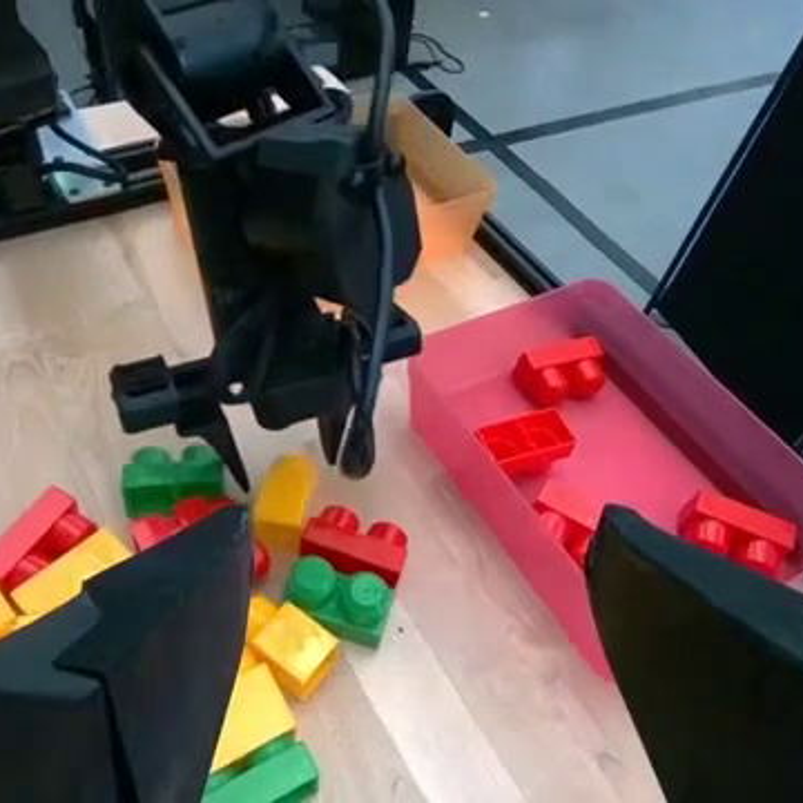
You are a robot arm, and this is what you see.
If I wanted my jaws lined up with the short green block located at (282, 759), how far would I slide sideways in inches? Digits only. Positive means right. -1.9
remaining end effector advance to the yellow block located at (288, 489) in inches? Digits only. 12.1
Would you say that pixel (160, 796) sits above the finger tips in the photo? no
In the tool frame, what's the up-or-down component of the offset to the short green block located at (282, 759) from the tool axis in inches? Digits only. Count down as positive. 9.1
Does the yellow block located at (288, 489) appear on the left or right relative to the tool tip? left
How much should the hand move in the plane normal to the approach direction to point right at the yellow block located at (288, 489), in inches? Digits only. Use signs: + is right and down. -2.1, 5.9
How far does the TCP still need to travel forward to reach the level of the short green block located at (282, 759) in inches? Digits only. 6.9
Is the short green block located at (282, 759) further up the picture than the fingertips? no
